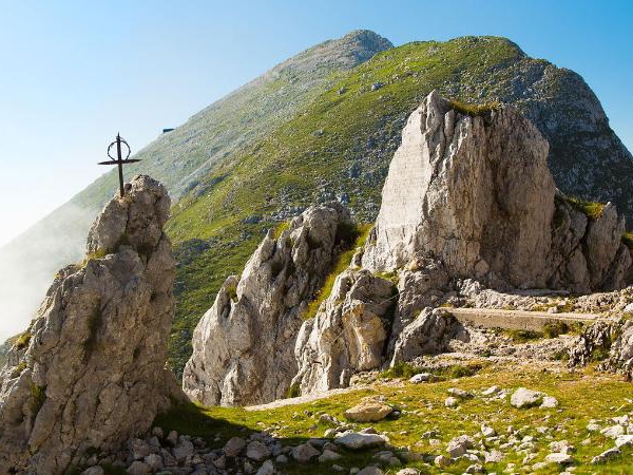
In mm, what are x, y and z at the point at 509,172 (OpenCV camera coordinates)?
(15616, -5260, 49029)

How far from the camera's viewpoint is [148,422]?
23.4 meters

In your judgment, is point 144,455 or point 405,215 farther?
point 405,215

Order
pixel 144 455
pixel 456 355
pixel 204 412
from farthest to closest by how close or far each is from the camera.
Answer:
pixel 456 355 > pixel 204 412 > pixel 144 455

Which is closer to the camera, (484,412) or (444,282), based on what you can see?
(484,412)

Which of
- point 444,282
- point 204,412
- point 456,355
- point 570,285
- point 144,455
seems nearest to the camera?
point 144,455

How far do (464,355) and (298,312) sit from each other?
21868mm

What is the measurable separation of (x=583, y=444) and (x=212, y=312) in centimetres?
4625

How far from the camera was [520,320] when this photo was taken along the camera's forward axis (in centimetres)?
3536

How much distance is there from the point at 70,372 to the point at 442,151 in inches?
1321

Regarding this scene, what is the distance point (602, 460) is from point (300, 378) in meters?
31.0

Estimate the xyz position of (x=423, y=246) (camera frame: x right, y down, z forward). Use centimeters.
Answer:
(816, 68, 4608)

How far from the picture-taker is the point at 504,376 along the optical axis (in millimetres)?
29678

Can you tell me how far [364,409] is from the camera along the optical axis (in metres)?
25.1

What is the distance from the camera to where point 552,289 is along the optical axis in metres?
48.8

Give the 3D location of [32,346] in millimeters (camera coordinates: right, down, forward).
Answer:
(-10285, 3951, 21986)

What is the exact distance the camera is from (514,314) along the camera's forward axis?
35834 millimetres

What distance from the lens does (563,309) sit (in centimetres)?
3666

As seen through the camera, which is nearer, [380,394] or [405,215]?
[380,394]

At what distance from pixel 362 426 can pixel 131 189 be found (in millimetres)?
14375

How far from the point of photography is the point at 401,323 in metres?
40.2

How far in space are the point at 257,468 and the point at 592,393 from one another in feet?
43.7

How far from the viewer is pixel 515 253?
4837cm
